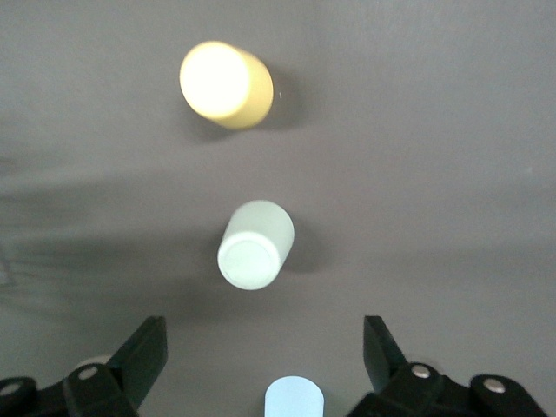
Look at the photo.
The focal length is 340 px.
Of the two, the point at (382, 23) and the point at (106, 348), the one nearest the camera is the point at (382, 23).
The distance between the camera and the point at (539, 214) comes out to 14.0 inches.
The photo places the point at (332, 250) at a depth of 15.0 inches.
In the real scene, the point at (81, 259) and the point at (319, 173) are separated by 11.9 inches, point to point.
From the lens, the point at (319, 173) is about 14.2 inches away.
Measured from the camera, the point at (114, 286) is 16.1 inches away.
